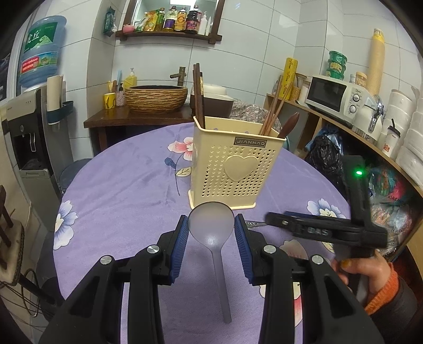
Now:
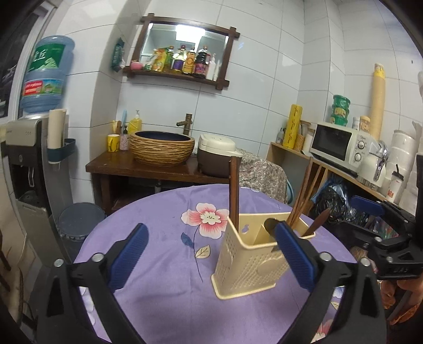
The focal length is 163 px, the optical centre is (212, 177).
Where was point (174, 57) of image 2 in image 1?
[166, 17]
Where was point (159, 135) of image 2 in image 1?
[153, 87]
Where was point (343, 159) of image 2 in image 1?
[338, 110]
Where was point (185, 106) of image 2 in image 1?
[179, 61]
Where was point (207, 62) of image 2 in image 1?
[199, 19]
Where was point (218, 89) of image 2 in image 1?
[211, 43]
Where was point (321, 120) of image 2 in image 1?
[317, 73]
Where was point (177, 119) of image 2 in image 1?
[171, 72]
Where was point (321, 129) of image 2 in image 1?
[316, 81]
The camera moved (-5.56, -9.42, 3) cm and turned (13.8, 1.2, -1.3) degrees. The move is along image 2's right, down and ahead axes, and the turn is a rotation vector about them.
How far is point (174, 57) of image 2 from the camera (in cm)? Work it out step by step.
Same point in image 1: (166, 17)
Lens distortion: too large to triangulate
Depth ≈ 87.1 cm
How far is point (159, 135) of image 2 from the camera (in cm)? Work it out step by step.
Same point in image 1: (153, 87)
Lens distortion: too large to triangulate
Depth ≈ 100.9 cm
